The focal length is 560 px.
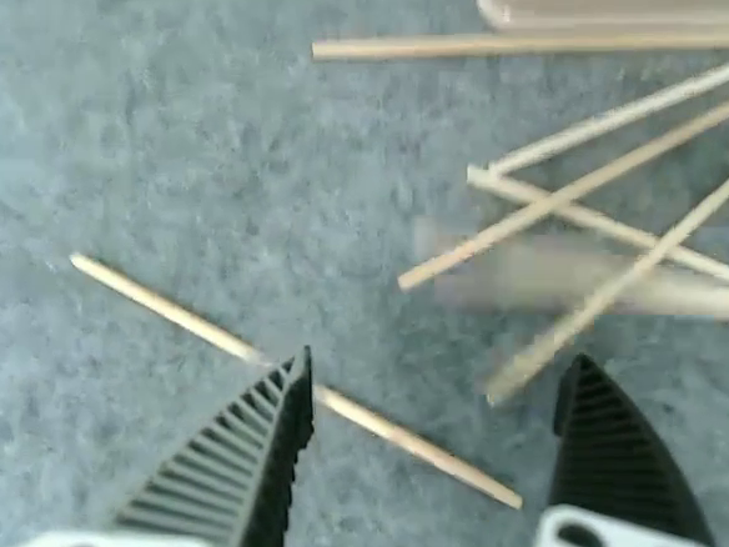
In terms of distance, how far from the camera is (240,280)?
0.214 meters

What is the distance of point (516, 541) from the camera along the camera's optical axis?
189mm

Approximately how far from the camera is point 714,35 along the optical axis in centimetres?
23.0

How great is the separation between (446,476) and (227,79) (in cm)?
17.7

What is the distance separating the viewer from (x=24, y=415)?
207 mm

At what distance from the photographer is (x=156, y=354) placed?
209mm

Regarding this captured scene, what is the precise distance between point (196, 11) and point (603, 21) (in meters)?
0.170

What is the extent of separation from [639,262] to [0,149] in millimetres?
255

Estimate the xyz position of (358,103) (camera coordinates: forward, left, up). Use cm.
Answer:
(22.9, 0.2, 6.9)

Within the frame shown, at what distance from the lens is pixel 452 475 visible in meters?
0.195

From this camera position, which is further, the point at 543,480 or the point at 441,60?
the point at 441,60

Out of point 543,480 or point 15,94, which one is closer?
point 543,480

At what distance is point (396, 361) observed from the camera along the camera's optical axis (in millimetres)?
204

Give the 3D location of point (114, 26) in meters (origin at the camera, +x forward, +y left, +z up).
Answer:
(0.243, 0.106, 0.105)

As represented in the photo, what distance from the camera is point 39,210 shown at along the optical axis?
22.4 cm

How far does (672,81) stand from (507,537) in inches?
7.31

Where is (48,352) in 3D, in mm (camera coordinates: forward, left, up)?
(211, 117, -29)

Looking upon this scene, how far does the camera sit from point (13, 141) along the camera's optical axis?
23.2cm

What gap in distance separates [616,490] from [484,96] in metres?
0.178

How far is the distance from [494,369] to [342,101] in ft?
0.397
